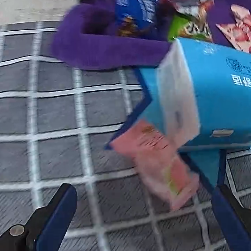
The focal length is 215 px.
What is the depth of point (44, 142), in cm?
15.6
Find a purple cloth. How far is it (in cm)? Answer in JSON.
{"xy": [95, 45], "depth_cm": 16.5}
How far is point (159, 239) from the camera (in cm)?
14.7
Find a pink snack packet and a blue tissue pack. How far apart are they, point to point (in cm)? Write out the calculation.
Pink snack packet: at (158, 164), depth ≈ 14.4 cm
Blue tissue pack: at (235, 101), depth ≈ 14.8 cm
Difference in the image plane ≈ 7.3 cm
Depth difference = 14.8 - 14.4 = 0.4 cm
Straight-line distance = √(difference in the image plane² + depth difference²) = √(7.3² + 0.4²) = 7.3 cm
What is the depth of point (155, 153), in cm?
14.5
